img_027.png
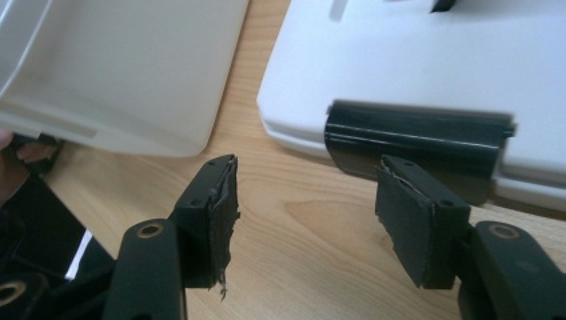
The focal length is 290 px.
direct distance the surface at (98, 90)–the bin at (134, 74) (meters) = 0.022
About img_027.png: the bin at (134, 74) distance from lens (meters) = 0.163
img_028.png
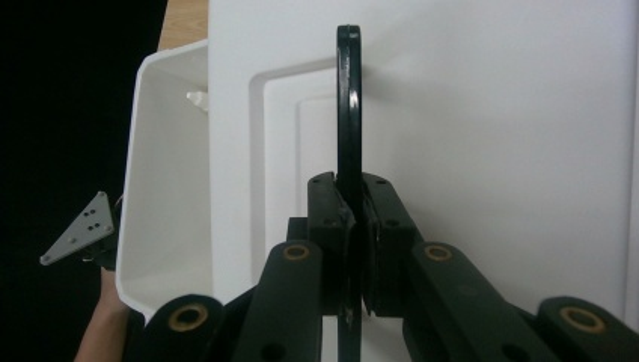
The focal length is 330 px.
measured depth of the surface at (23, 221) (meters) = 0.891
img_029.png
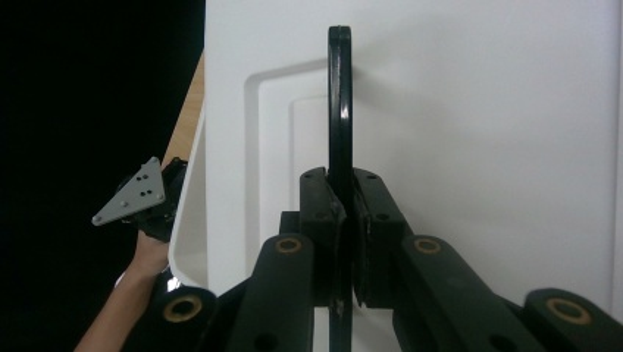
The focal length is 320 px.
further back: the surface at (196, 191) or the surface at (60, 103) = surface at (60, 103)
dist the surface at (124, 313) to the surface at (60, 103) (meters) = 0.695
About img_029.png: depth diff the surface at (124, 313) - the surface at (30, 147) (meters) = -0.400
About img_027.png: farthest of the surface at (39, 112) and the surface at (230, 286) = surface at (230, 286)
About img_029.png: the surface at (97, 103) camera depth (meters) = 0.903
